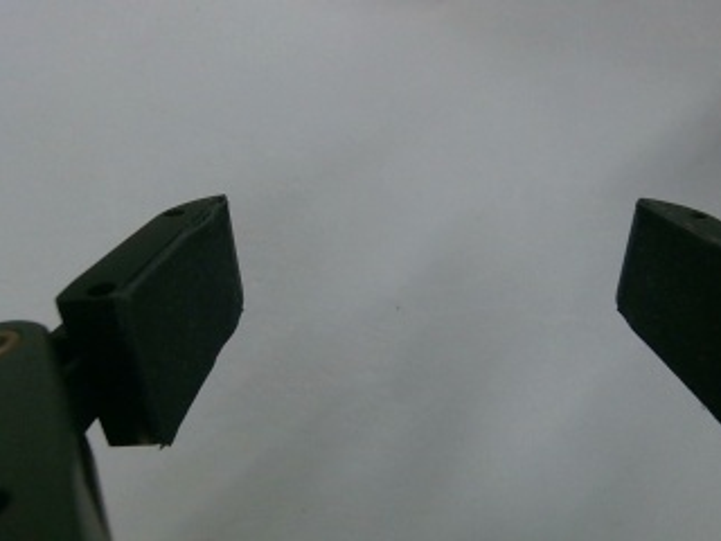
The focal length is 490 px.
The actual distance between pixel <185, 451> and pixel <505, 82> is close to 8.2 in.
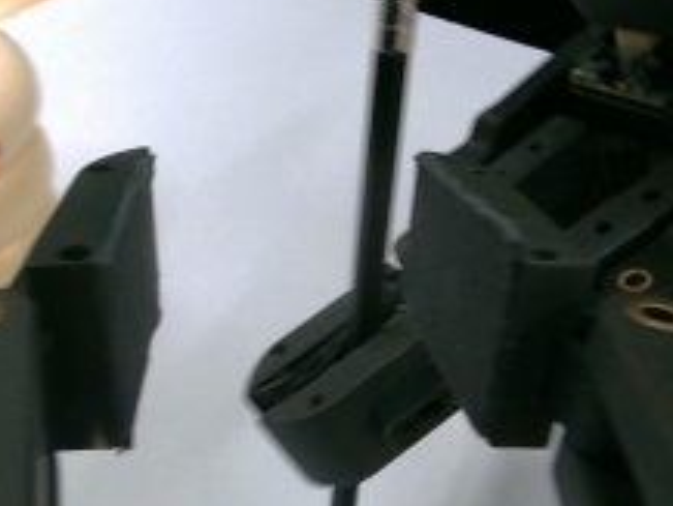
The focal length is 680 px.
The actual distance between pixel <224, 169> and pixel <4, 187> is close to 5.5 in.
